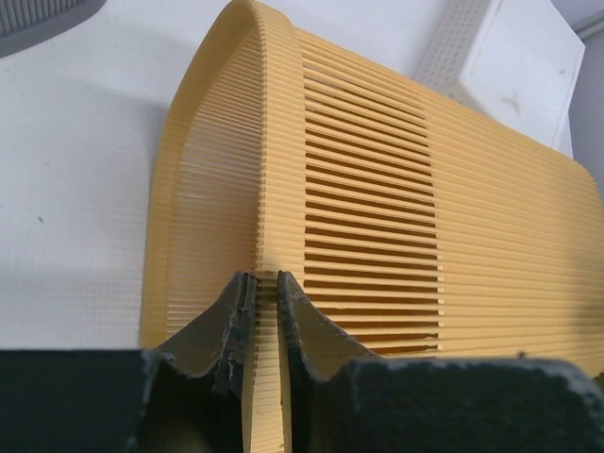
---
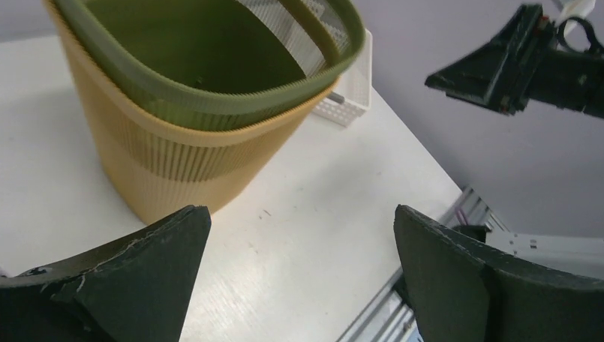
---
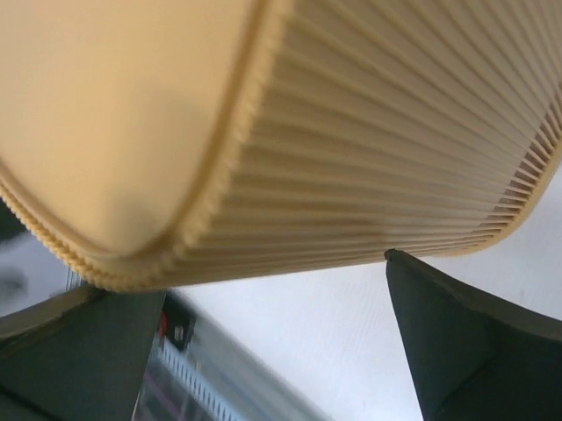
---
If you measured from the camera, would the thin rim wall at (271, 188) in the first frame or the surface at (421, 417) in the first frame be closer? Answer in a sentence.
The nearer one is the surface at (421, 417) in the first frame.
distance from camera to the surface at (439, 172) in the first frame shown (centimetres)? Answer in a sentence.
It's roughly 21 centimeters from the lens.
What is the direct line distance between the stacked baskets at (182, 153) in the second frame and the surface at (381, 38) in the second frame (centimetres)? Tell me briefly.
Roughly 74 centimeters.
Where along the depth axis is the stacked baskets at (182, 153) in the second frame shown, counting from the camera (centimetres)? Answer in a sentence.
I'd estimate 28 centimeters.
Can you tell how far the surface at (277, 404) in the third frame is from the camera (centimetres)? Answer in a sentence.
It's roughly 45 centimeters from the lens.
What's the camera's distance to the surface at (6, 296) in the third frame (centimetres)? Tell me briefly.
Somewhere near 21 centimeters.
